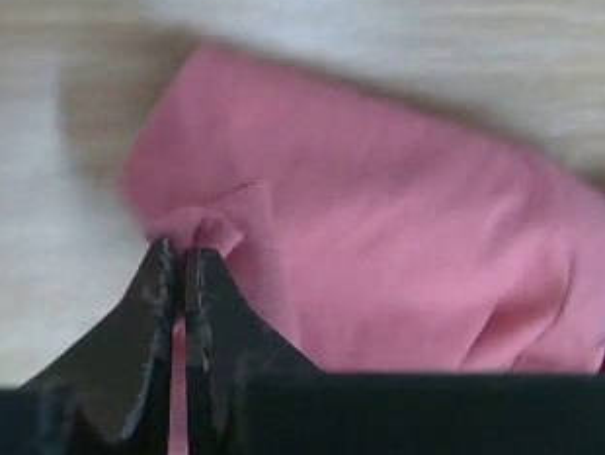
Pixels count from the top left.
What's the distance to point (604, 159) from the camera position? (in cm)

Roughly 26.3 centimeters

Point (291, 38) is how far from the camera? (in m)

Roughly 0.201 meters

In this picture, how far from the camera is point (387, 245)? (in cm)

Roughly 21.4 centimeters

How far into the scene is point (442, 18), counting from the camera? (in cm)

Roughly 21.5 centimeters

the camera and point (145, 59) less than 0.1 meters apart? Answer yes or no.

No

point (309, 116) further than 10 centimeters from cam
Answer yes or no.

Yes

